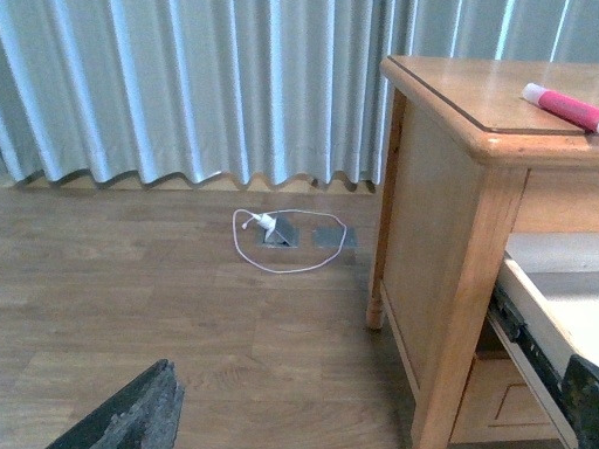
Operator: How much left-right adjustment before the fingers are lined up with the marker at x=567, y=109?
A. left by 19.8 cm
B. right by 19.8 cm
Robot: B
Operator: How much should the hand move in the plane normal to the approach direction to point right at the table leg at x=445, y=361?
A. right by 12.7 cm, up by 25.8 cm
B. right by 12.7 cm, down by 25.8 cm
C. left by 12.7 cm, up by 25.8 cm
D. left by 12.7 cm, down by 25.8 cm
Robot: B
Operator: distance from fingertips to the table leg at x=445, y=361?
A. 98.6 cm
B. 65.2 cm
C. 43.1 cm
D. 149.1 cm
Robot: C
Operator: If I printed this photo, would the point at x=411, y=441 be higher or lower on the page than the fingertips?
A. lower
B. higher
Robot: A
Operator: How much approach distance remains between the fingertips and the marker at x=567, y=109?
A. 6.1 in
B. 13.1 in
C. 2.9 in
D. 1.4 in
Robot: B
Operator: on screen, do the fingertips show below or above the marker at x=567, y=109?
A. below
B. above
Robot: A
